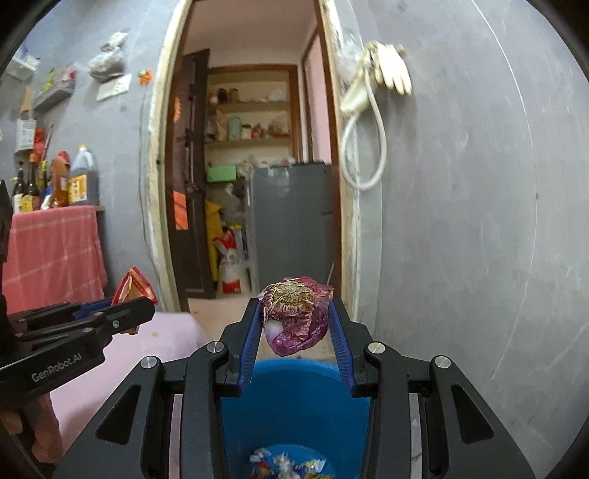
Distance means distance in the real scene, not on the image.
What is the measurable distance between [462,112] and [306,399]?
70.7cm

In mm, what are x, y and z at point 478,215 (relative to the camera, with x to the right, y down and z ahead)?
(415, -68, 375)

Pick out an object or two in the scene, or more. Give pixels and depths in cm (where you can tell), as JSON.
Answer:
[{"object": "crumpled purple wrapper", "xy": [296, 314], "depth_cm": 10.8}, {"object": "red-clothed stand", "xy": [55, 250]}]

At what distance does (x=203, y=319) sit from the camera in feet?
4.22

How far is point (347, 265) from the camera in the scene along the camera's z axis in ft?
2.83

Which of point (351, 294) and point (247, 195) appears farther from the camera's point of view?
point (247, 195)

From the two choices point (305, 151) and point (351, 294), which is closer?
point (351, 294)

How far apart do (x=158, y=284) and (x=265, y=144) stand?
5.380 ft

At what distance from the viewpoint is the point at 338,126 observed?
0.77 meters

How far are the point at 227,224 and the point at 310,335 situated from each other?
5.650 ft

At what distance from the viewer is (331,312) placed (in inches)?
4.19

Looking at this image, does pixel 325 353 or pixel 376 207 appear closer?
pixel 376 207

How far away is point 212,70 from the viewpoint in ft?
5.16

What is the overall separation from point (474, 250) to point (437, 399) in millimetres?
509

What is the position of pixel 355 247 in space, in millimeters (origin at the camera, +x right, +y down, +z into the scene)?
(235, 4, 831)

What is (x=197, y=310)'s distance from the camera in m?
1.41

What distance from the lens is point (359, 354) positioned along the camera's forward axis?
7.5 centimetres

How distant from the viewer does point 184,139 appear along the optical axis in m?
1.36
